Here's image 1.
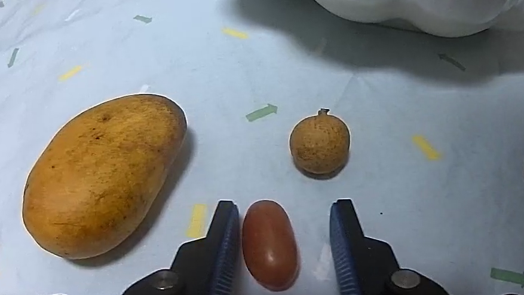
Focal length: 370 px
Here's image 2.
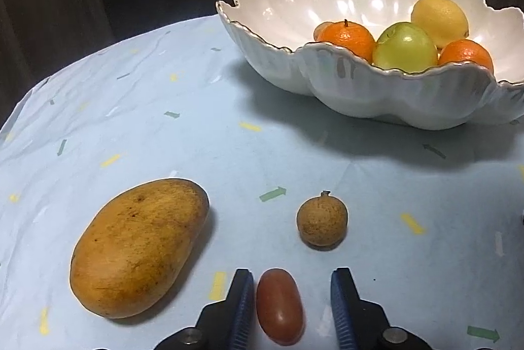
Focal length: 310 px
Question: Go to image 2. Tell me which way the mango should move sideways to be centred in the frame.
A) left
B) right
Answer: B

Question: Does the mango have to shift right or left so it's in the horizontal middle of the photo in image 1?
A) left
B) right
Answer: B

